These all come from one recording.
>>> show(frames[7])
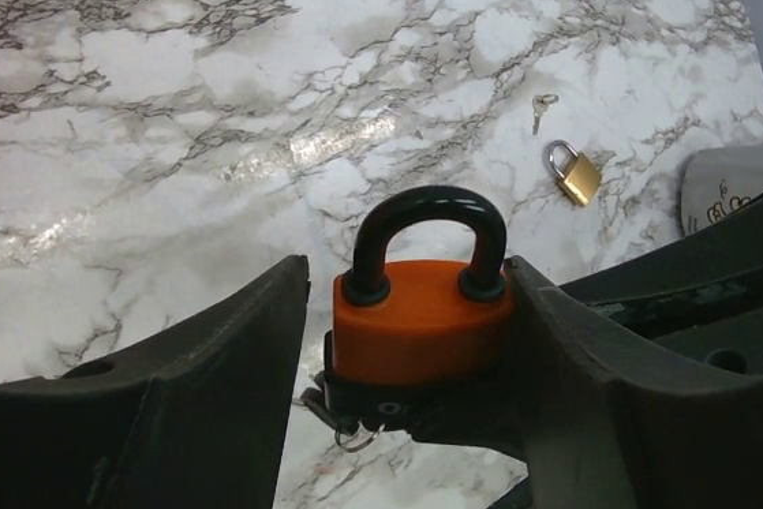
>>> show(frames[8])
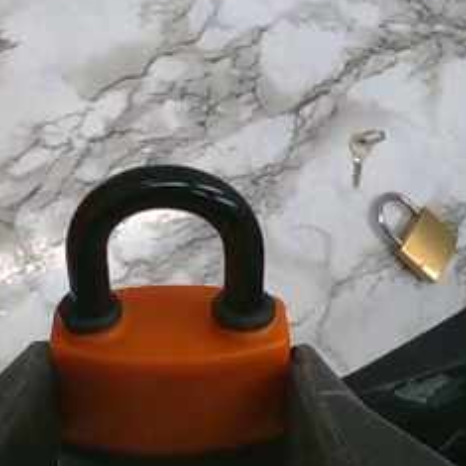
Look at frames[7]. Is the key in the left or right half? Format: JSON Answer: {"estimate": "right"}
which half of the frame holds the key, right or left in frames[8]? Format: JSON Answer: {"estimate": "right"}
